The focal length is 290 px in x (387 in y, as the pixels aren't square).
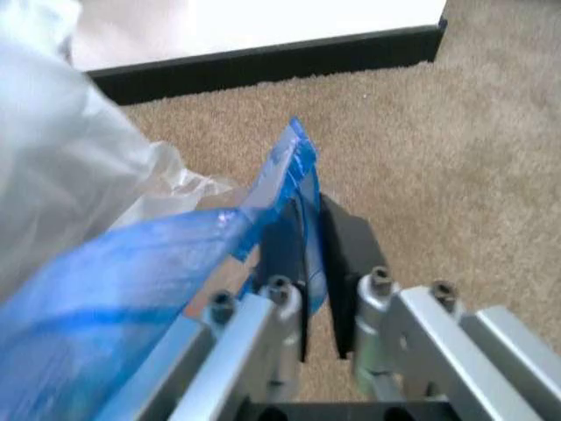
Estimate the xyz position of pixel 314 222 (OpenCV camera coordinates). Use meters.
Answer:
(0.016, 0.003, 0.123)

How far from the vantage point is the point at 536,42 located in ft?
1.620

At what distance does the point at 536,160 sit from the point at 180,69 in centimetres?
52.9

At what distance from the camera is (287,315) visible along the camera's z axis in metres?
0.082

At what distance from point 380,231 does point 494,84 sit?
29.9 cm

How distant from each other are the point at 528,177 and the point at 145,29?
0.550 m

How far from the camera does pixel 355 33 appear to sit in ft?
1.448

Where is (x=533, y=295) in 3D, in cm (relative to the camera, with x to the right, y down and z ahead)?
(28.7, 6.9, 31.5)

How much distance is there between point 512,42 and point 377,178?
0.351 meters

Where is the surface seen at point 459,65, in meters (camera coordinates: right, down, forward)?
(0.311, -0.188, 0.480)

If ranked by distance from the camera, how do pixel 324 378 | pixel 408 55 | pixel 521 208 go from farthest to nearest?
1. pixel 408 55
2. pixel 521 208
3. pixel 324 378

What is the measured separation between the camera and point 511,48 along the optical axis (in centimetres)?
49.2

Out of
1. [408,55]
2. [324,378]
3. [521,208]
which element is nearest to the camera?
[324,378]

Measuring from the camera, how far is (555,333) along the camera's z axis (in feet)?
0.978

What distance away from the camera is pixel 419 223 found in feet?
1.188

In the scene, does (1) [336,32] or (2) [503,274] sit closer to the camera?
(2) [503,274]

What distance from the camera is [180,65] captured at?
0.439 meters

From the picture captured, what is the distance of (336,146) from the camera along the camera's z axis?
1.387 ft

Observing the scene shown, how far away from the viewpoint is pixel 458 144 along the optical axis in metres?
0.411

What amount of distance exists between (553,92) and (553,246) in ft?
0.745

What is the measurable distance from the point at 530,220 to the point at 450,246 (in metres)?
0.111

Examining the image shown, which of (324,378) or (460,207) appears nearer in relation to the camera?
(324,378)

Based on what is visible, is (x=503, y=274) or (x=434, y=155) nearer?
(x=503, y=274)
